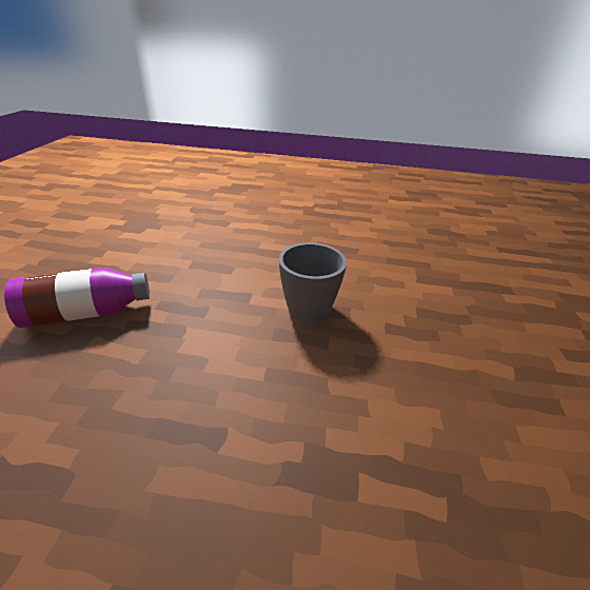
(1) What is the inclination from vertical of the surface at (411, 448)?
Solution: 90°
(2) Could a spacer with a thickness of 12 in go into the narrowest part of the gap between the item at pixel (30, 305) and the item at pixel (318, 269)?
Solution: no
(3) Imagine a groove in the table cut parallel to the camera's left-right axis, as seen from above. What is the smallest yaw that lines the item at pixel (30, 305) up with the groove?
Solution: 17°
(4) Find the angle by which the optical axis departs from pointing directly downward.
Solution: 53°
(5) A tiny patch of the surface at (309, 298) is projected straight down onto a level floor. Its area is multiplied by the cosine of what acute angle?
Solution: 80°
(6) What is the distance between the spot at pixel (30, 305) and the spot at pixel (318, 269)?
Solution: 12 in
